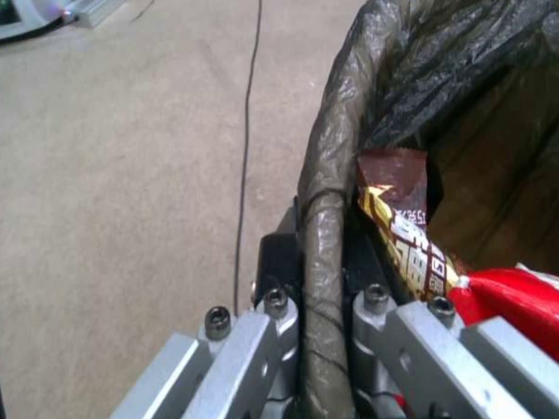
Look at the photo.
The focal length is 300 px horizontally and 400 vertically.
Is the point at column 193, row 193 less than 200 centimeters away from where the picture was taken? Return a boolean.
true
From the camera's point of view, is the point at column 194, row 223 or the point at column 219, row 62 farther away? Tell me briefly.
The point at column 219, row 62.
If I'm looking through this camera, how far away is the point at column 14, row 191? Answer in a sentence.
Its depth is about 70.6 centimeters.
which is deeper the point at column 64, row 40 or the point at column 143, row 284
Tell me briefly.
The point at column 64, row 40, I'd say.
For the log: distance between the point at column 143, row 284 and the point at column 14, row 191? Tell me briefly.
About 40.7 centimeters apart.
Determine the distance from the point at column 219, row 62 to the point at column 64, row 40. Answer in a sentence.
I get 58.0 centimeters.
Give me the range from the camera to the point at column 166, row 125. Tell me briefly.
Roughly 85.2 centimeters from the viewpoint.
